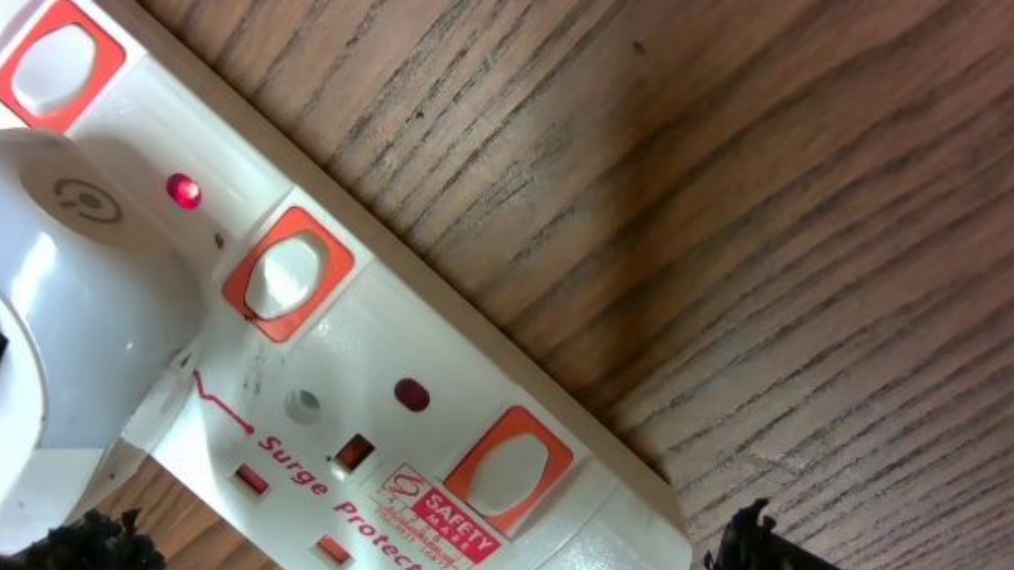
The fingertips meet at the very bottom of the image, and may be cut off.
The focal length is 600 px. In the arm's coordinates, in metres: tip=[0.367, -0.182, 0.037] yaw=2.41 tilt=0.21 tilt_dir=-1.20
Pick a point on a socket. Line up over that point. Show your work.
Socket: at (399, 425)
Spot straight below the gripper: (447, 480)
Error right in the image ≈ -0.009 m
Error up in the image ≈ 0.010 m
Image right, in the arm's axes = (cos(yaw), sin(yaw)) = (cos(2.41), sin(2.41)) = (-0.744, 0.668)
Image up, in the arm's axes = (-sin(yaw), cos(yaw)) = (-0.668, -0.744)
Move = error right × image right + error up × image up = -0.009 × (-0.744, 0.668) + 0.010 × (-0.668, -0.744) = (0.000, -0.013) m
New position = tip + move = (0.367, -0.182) + (0.000, -0.013) = (0.367, -0.195) m
Distance to move = √(0.000² + (-0.013)²) = 0.013 m
Lined up to begin with (within 0.02 m)? 0.013 < 0.02, so yes
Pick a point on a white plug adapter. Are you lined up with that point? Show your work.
White plug adapter: at (11, 351)
Spot straight below the gripper: (447, 480)
Error right in the image ≈ -0.054 m
Error up in the image ≈ 0.035 m
Image right, in the arm's axes = (cos(yaw), sin(yaw)) = (cos(2.41), sin(2.41)) = (-0.744, 0.668)
Image up, in the arm's axes = (-sin(yaw), cos(yaw)) = (-0.668, -0.744)
Move = error right × image right + error up × image up = -0.054 × (-0.744, 0.668) + 0.035 × (-0.668, -0.744) = (0.017, -0.062) m
New position = tip + move = (0.367, -0.182) + (0.017, -0.062) = (0.384, -0.244) m
Distance to move = √(0.017² + (-0.062)²) = 0.064 m
Lined up (within 0.02 m)? 0.064 ≥ 0.02, so no
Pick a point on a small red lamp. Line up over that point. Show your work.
Small red lamp: at (185, 190)
Spot straight below the gripper: (447, 480)
Error right in the image ≈ -0.048 m
Error up in the image ≈ 0.052 m
Image right, in the arm's axes = (cos(yaw), sin(yaw)) = (cos(2.41), sin(2.41)) = (-0.744, 0.668)
Image up, in the arm's axes = (-sin(yaw), cos(yaw)) = (-0.668, -0.744)
Move = error right × image right + error up × image up = -0.048 × (-0.744, 0.668) + 0.052 × (-0.668, -0.744) = (0.001, -0.071) m
New position = tip + move = (0.367, -0.182) + (0.001, -0.071) = (0.368, -0.253) m
Distance to move = √(0.001² + (-0.071)²) = 0.071 m
Lined up to begin with (within 0.02 m)? 0.071 ≥ 0.02, so no
